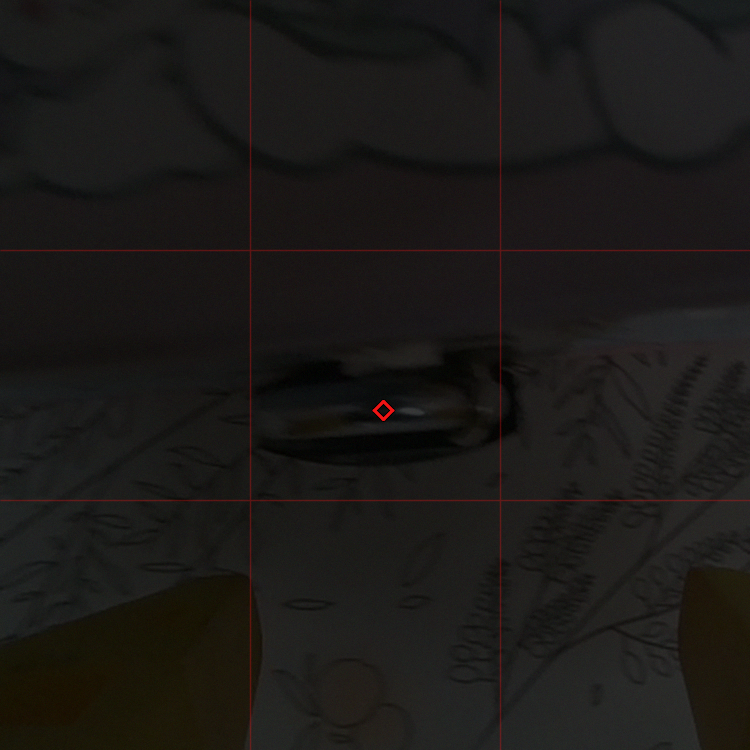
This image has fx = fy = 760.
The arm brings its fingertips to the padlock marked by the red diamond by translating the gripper 0.3 inches to the left, 1.4 inches up and 0.3 inches back.
